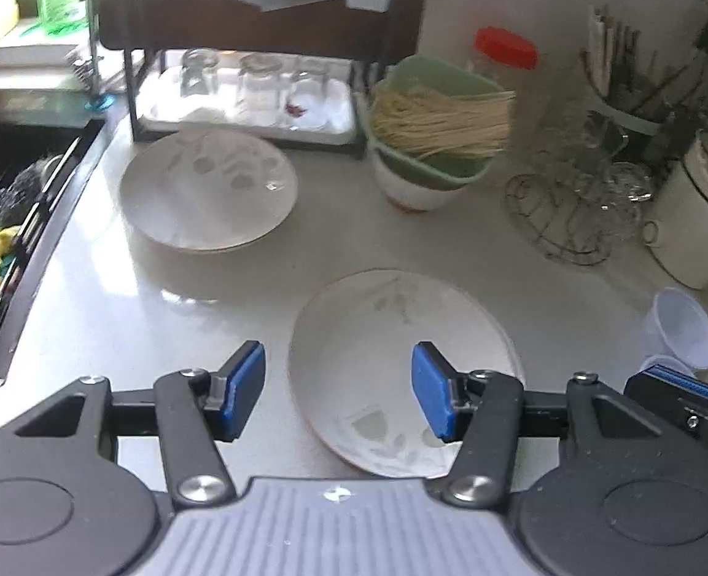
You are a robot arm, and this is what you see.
Find the depth of the spot at (365, 11). No need to be exact. Spell it out.
forty-two centimetres
In terms of depth, which comes first from the camera: the spot at (294, 182) or the spot at (50, 477)?
the spot at (50, 477)
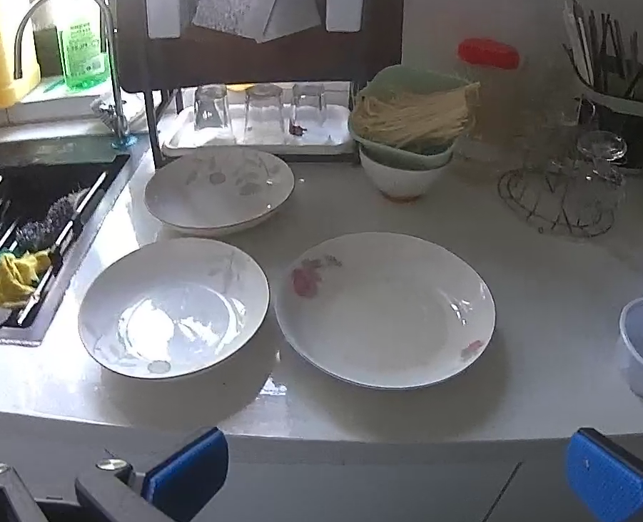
Find the depth of the spot at (232, 55). No need to be exact. Spell it out.
sixty-seven centimetres
In terms of depth, which comes first from the camera: the spot at (97, 299) or the spot at (627, 8)?
the spot at (97, 299)
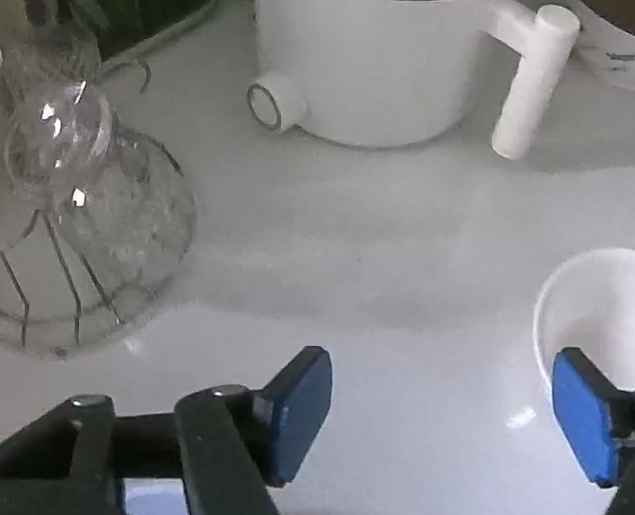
Find the depth of the spot at (23, 279). No need to be exact. Spell it out.
thirty-six centimetres
In terms of depth, which comes first from the camera: the spot at (260, 69) or the spot at (360, 289)?
the spot at (360, 289)
